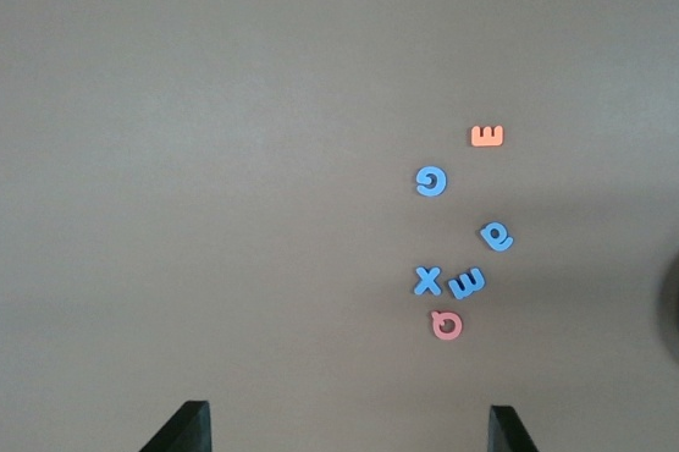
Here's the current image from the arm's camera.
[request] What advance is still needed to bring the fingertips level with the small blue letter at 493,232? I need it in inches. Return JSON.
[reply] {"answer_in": 14.3}
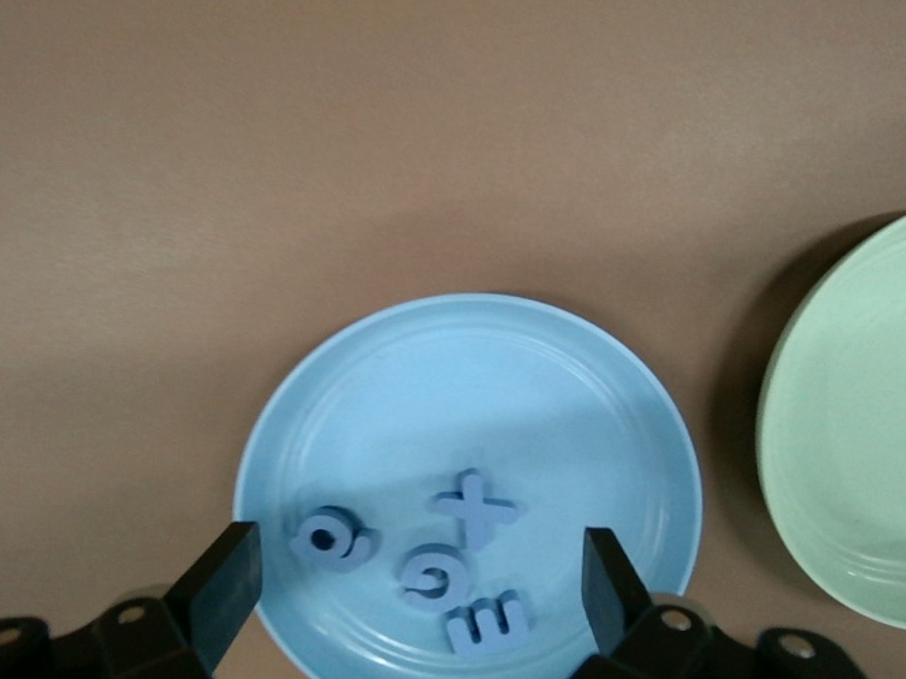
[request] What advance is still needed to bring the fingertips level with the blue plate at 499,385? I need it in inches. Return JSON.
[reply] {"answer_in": 3.3}
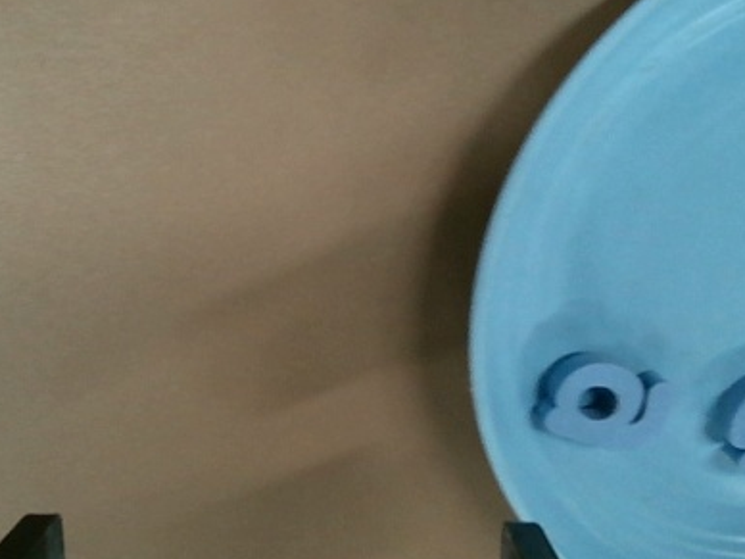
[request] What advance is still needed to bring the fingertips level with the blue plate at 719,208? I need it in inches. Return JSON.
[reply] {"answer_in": 1.3}
